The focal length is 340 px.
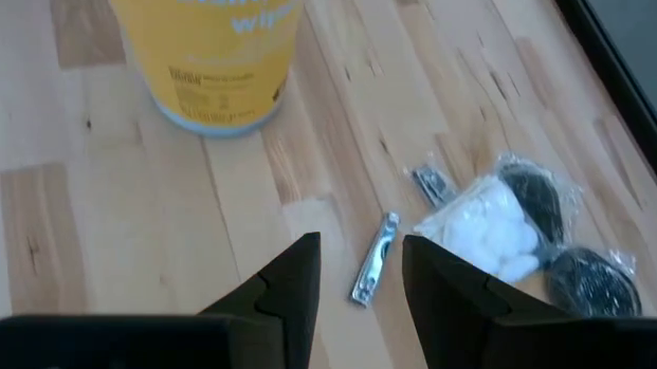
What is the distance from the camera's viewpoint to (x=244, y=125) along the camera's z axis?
0.26m

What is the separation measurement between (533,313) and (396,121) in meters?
0.27

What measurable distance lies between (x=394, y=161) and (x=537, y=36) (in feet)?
0.86

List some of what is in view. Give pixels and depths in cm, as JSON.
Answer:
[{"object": "nail clipper", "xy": [373, 272], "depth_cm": 26.1}]

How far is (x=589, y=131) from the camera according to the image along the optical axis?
14.58 inches

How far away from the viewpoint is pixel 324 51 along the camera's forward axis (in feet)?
1.06

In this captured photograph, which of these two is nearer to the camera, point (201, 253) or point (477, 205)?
point (201, 253)

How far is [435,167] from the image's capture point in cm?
31.0

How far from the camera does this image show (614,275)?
30.4cm

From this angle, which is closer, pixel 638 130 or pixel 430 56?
pixel 430 56

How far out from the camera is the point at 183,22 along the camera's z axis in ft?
0.52

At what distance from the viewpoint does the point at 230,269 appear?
24.5cm

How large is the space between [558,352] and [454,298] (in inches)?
1.07

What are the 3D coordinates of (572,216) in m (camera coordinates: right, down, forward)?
(0.235, 0.031, 0.326)

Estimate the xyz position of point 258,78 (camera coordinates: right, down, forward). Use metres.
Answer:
(-0.044, -0.066, 0.215)

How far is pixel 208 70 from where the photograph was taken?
0.632 ft

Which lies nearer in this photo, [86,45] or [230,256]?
[230,256]

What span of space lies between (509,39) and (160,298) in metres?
0.43
